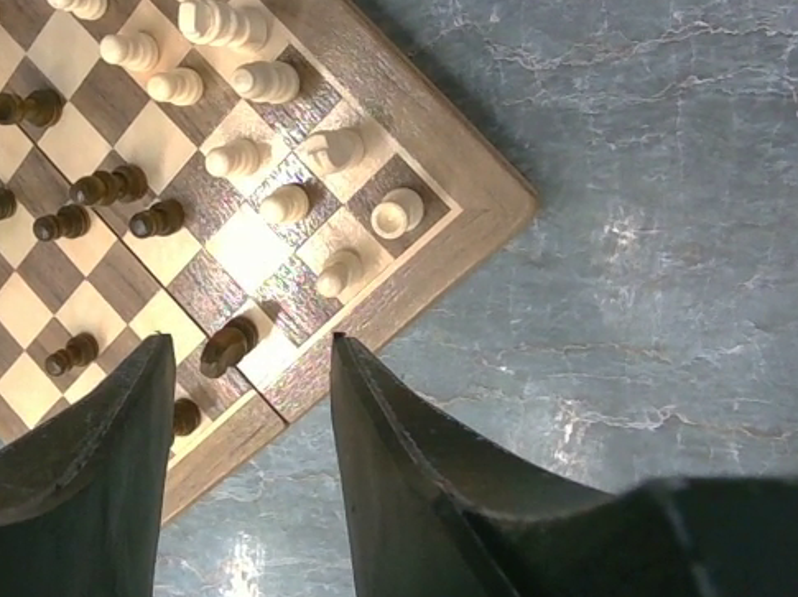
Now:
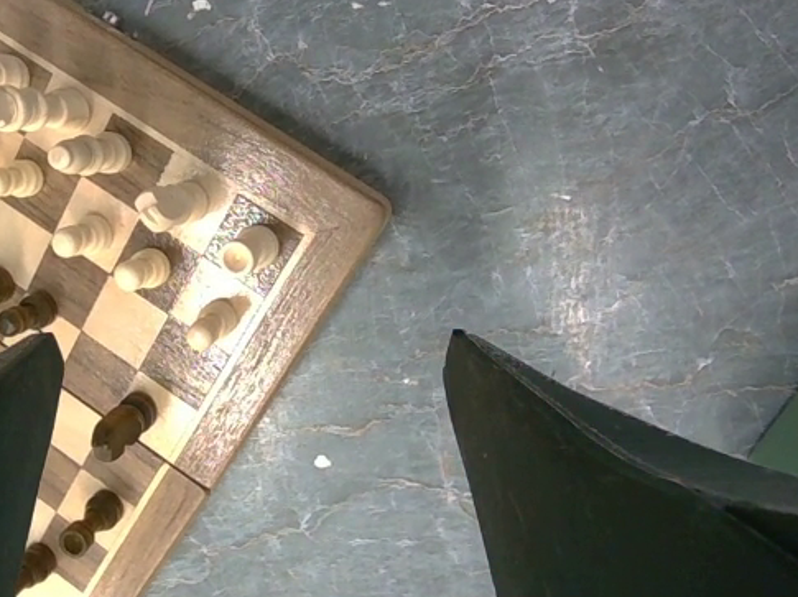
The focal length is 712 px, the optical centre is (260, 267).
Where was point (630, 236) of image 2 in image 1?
[773, 286]
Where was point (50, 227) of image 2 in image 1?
[196, 140]
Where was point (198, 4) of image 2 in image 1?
out of view
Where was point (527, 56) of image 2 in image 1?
[725, 85]
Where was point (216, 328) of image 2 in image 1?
[343, 278]
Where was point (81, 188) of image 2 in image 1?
[238, 110]
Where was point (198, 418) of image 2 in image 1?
[296, 356]
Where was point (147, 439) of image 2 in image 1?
[243, 364]
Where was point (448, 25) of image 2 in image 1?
[652, 34]
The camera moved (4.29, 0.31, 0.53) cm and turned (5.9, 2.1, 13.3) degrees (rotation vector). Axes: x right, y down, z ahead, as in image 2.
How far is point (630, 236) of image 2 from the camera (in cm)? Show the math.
Match in image 1: (773, 286)
Lens distortion: small
Corrected for the turn = (773, 286) rotated by (-5.9, -2.1, -13.3) degrees = (734, 245)
Parallax in x = 734 - 630 = 104 px
Pixels from centre = 734 - 260 = 474 px
Depth = (focal length × move right - pixels from centre × move ahead) / parallax = (712 × 4.29 - 474 × 0.53) / 104 = (3054.48 - 251.22) / 104 = 2803.26 / 104 = 27.0 cm
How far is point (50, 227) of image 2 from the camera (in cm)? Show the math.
Match in image 1: (196, 140)
Lens distortion: small
Corrected for the turn = (196, 140) rotated by (-5.9, -2.1, -13.3) degrees = (152, 234)
Parallax in x = 152 - 50 = 102 px
Pixels from centre = 152 - 260 = -108 px
Depth = (focal length × move right - pixels from centre × move ahead) / parallax = (712 × 4.29 - (-108) × 0.53) / 102 = (3054.48 - (-57.24)) / 102 = 3111.72 / 102 = 30.5 cm
